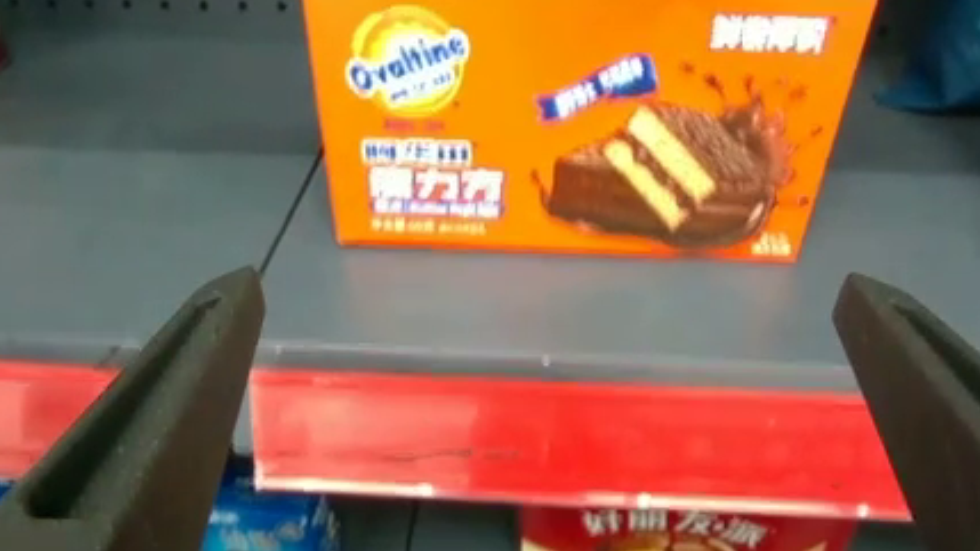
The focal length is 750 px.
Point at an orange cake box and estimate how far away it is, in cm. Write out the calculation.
Pixel: (583, 90)
Opposite edges: (314, 84), (841, 105)
Size in the image = √((841 - 314)² + (105 - 84)²) = 527 px
Physical size ≈ 20.9 cm
Depth = focal length × physical size / size in the image = 750 × 20.9 / 527 = 29.7 cm
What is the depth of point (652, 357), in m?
0.279
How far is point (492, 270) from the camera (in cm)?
32.2
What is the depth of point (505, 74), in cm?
29.2
